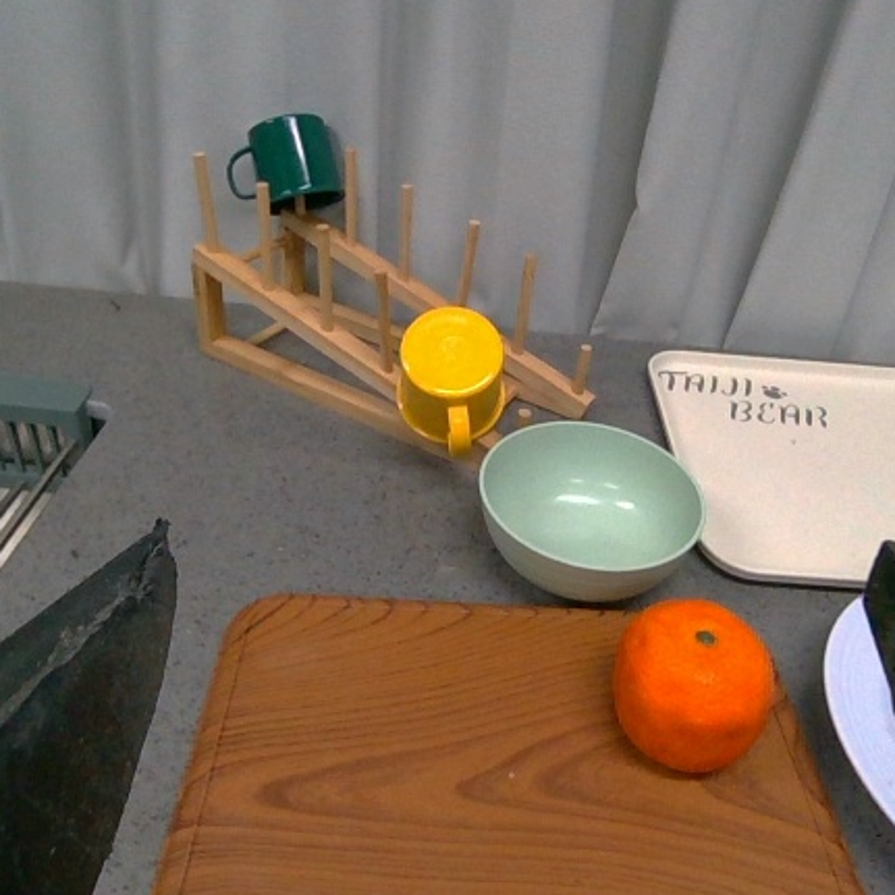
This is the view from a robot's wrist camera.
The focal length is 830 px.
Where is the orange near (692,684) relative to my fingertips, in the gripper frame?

4.1 in to the right, 8.7 in down, 7.0 in forward

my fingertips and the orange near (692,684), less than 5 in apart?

no

